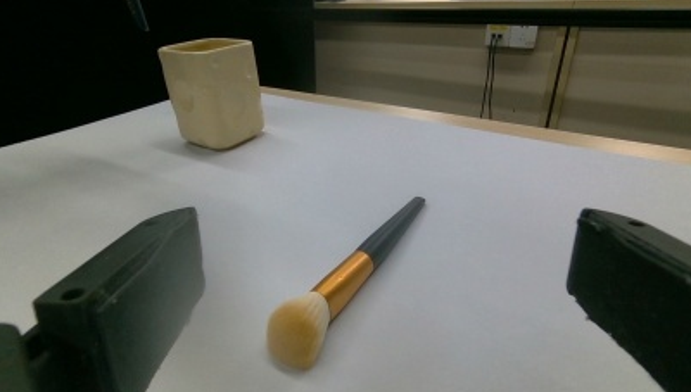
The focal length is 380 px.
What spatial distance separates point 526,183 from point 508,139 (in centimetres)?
10.6

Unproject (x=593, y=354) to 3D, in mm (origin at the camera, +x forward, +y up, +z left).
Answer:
(180, -77, -120)

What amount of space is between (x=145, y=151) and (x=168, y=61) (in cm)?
11.1

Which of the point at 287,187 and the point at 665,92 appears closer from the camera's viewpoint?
the point at 287,187

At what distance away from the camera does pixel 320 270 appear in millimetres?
245

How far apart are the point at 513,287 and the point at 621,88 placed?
4.401ft

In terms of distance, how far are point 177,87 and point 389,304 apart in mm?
332

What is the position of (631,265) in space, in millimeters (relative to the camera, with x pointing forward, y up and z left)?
(68, -13, -53)

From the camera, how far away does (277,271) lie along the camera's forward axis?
0.805 feet

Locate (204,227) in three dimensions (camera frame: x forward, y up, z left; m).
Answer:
(0.296, -0.024, 0.111)

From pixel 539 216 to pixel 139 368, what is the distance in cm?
28.4

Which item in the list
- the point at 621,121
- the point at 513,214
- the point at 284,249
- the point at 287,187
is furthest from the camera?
the point at 621,121

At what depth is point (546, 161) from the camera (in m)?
0.36

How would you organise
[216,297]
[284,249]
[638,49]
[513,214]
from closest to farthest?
1. [216,297]
2. [284,249]
3. [513,214]
4. [638,49]

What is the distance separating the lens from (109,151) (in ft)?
1.46

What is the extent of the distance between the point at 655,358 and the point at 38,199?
444 mm

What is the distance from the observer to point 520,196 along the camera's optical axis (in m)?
0.31

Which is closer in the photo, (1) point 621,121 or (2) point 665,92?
(2) point 665,92

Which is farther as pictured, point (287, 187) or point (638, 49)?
point (638, 49)

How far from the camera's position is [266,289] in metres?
0.23

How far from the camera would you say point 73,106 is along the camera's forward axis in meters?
0.83

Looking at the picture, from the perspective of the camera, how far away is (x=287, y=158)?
400 millimetres

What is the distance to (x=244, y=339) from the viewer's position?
0.20 metres
